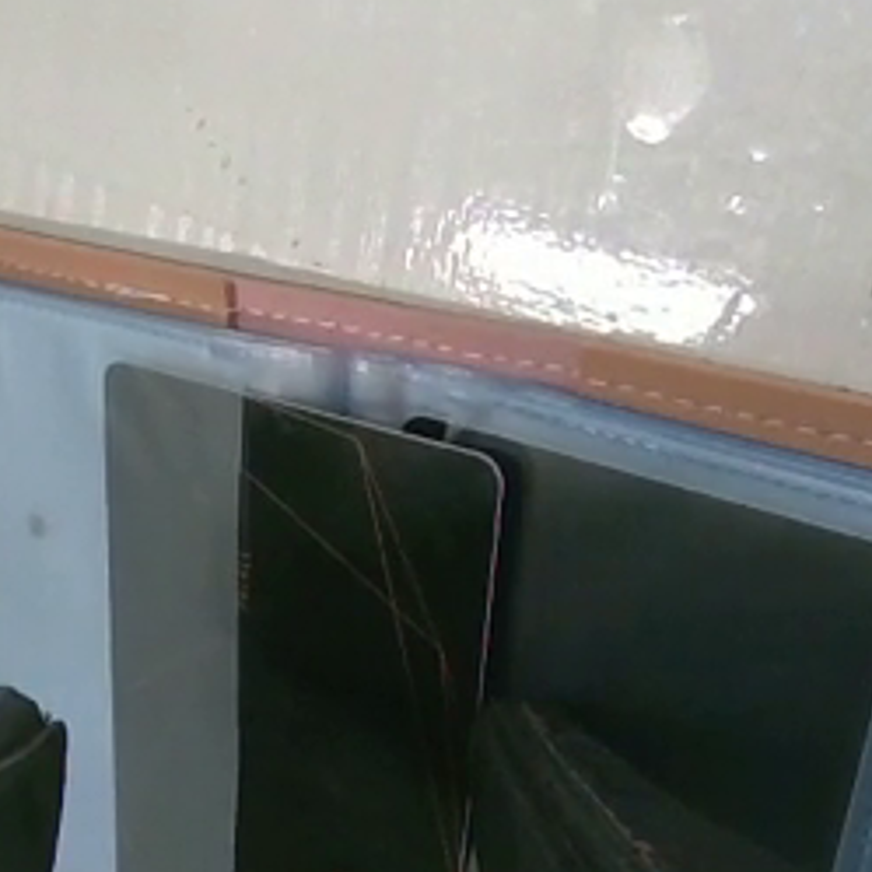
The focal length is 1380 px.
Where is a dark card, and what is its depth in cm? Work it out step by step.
Location: (719, 639)
Opposite edges: (493, 611), (869, 712)
Size in the image = √((869 − 493)² + (712 − 611)²) = 389 px
Physical size ≈ 3.9 cm
Distance from the camera = focal length × physical size ÷ size in the image = 1380 × 3.9 ÷ 389 = 13.8 cm
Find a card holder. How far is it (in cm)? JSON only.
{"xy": [22, 421], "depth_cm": 18.3}
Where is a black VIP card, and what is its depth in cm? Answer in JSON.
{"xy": [369, 737], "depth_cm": 16.2}
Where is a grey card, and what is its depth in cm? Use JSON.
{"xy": [176, 670], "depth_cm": 17.9}
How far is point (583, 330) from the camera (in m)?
0.140
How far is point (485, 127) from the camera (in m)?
0.139
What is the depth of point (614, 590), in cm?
13.9
